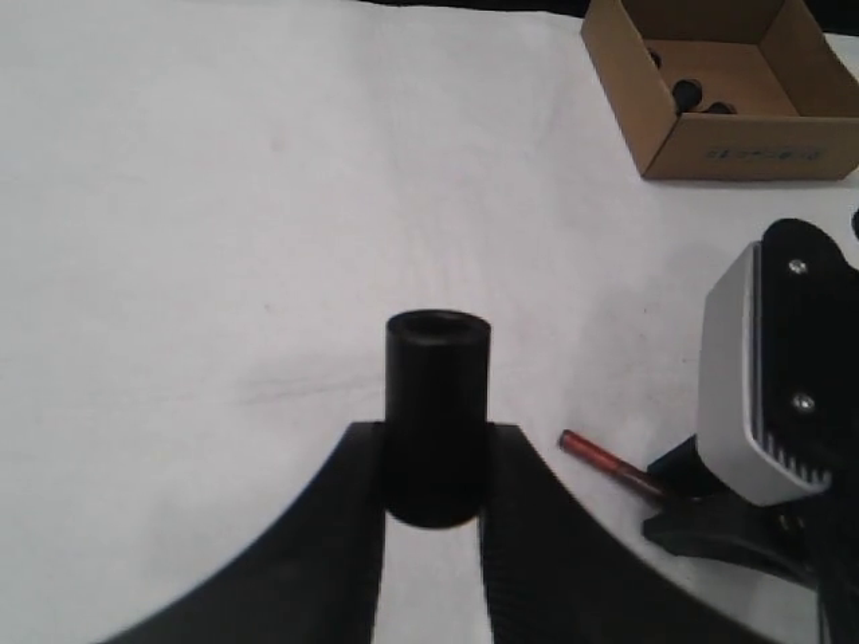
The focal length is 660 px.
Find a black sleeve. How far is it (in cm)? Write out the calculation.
Position in the image: (438, 404)
Edge pixels: (434, 310), (434, 529)
Apparent size = 529 - 310 = 219 px
Real size ≈ 3.8 cm
Depth = focal length * real size / apparent size = 660 * 3.8 / 219 = 11.5 cm
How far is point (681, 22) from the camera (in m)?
0.486
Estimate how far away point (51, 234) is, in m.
0.314
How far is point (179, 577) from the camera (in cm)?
24.4
